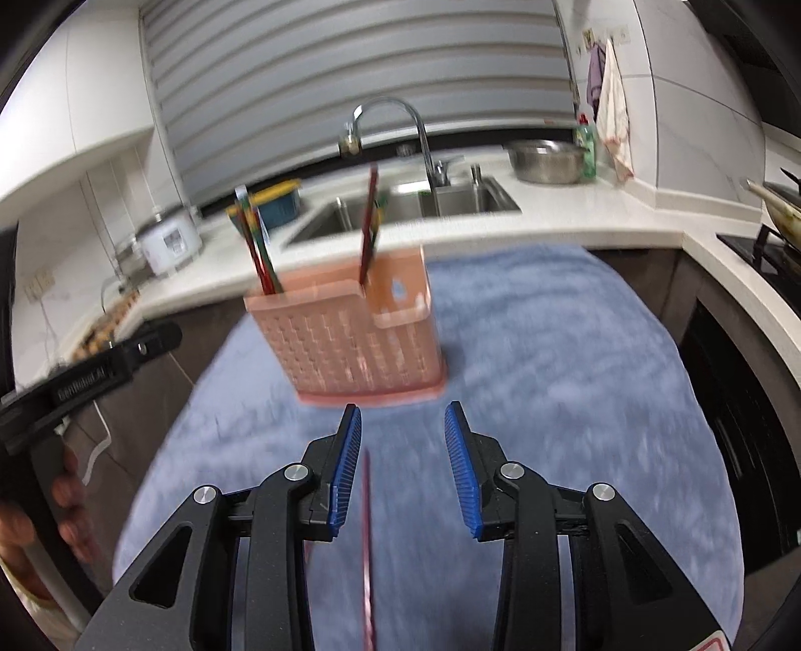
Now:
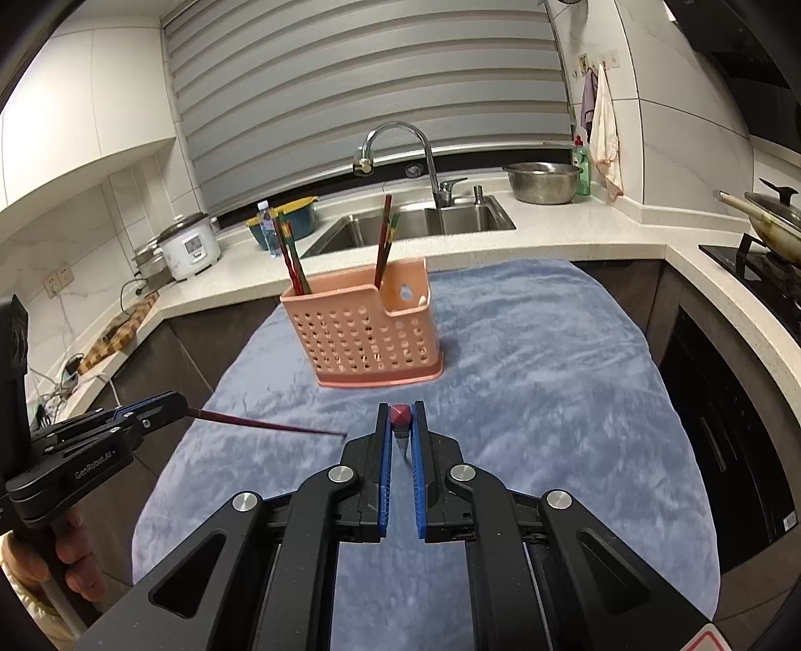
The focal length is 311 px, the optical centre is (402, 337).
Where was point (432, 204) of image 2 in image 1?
[426, 186]
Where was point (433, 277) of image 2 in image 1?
[431, 267]
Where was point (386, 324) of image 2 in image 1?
[373, 329]
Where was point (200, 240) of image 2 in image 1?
[179, 233]
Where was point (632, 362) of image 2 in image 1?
[665, 372]
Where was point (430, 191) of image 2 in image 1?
[424, 172]
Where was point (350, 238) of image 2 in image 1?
[338, 224]
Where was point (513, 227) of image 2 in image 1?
[517, 208]
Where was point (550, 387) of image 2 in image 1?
[576, 407]
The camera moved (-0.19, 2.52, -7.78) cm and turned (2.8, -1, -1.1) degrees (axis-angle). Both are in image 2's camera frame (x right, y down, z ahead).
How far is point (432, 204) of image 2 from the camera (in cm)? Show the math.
Same point in image 1: (426, 186)
Lens distortion: too large to triangulate
Estimated depth ≈ 104.5 cm
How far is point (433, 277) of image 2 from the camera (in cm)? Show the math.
Same point in image 1: (431, 267)
Lens distortion: small
With the camera's turn undone = (431, 267) rotated by (-2.8, 1, 1.1) degrees = (437, 283)
Parallax in y = 283 - 277 = 6 px, too small to triangulate
Estimated depth ≈ 64.1 cm
